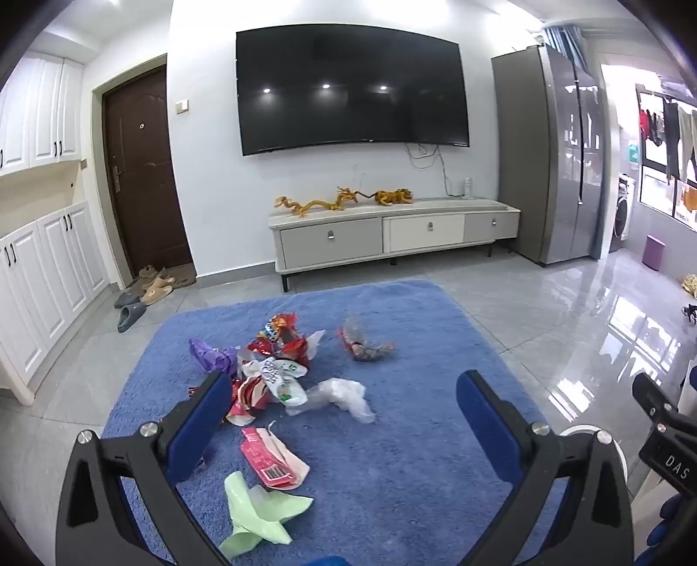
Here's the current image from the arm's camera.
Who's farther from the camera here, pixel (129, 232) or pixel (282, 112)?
Pixel (129, 232)
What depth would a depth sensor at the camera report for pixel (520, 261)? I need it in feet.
5.5 feet
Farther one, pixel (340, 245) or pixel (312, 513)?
Pixel (340, 245)
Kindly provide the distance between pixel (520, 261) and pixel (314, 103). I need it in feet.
5.8 feet
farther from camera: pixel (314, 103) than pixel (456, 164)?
No
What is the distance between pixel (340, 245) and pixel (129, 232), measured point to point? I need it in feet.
6.6 feet
